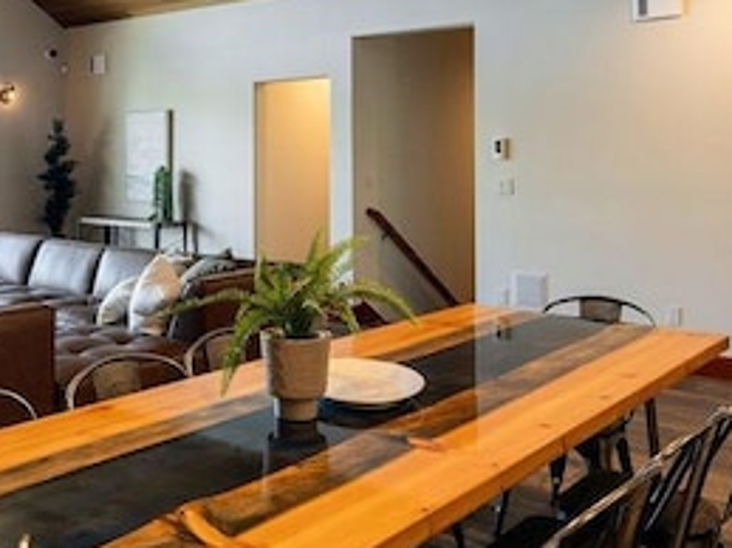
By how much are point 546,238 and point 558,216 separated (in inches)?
6.7

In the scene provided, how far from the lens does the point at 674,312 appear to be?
18.6 feet

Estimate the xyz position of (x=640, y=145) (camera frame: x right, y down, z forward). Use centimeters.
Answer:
(166, -81, 566)

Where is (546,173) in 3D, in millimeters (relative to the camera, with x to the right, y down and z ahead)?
(1173, -687, 6040)

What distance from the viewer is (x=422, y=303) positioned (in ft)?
25.3

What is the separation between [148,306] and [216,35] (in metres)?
4.01

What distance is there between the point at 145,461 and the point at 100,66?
7824 millimetres

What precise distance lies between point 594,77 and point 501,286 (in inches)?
60.4

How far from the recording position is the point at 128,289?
15.7 ft

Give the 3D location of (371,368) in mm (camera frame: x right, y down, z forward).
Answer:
(4, 231, 2275)

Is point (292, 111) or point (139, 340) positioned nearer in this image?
point (139, 340)

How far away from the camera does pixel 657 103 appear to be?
5.58 metres

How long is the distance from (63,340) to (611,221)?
136 inches

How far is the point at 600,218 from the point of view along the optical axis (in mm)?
5868

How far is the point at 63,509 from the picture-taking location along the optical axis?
1430 millimetres

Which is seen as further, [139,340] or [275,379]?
[139,340]

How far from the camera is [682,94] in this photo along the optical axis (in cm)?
550

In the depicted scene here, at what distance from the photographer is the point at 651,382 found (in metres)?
2.36

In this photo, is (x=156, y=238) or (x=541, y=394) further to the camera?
(x=156, y=238)

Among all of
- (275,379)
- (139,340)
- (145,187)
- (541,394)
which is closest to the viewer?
(275,379)

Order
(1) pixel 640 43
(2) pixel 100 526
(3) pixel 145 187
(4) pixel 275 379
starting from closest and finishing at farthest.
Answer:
(2) pixel 100 526 → (4) pixel 275 379 → (1) pixel 640 43 → (3) pixel 145 187

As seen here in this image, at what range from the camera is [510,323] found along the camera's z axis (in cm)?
311

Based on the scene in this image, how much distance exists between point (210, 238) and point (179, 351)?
395cm
